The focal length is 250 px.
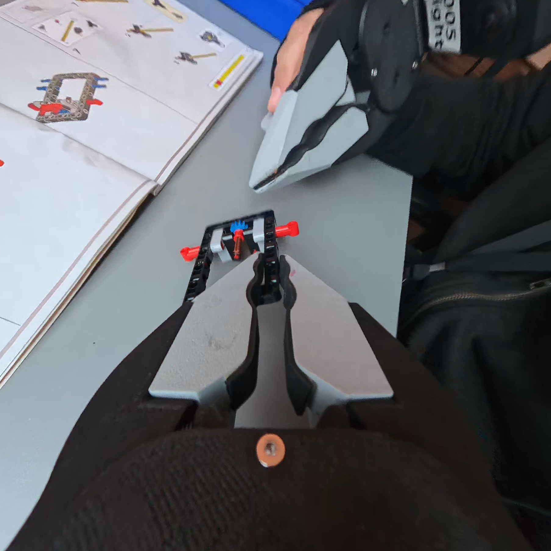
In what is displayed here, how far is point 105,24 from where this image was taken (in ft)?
0.81

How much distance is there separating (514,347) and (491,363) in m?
0.02

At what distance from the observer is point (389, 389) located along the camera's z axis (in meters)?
0.07

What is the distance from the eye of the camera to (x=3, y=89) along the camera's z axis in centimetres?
18.2

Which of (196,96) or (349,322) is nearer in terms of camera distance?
(349,322)

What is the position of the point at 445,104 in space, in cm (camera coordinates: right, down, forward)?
(20.3, -20.6, 30.0)

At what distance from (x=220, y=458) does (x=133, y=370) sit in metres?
0.04

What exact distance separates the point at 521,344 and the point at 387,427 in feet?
0.77

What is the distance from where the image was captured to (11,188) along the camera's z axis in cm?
15.8

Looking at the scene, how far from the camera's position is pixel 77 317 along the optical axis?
0.15 metres

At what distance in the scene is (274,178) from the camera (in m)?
0.18

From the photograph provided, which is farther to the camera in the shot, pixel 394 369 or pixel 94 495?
pixel 394 369

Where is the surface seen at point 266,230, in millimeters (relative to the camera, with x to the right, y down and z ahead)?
(-7, -31, 170)

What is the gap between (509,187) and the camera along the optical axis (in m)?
0.26

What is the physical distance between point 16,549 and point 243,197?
224mm

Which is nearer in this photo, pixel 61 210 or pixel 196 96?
pixel 61 210

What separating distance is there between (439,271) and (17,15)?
0.47 meters

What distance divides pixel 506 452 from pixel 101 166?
0.38 meters

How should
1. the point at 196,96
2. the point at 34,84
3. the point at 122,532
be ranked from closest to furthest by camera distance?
1. the point at 122,532
2. the point at 34,84
3. the point at 196,96

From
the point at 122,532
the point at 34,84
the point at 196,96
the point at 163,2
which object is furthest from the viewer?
the point at 163,2

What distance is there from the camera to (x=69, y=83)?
20.5 cm

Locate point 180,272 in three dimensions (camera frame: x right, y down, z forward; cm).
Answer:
(-7.1, -0.2, 18.1)

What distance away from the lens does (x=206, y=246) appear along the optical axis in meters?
0.17
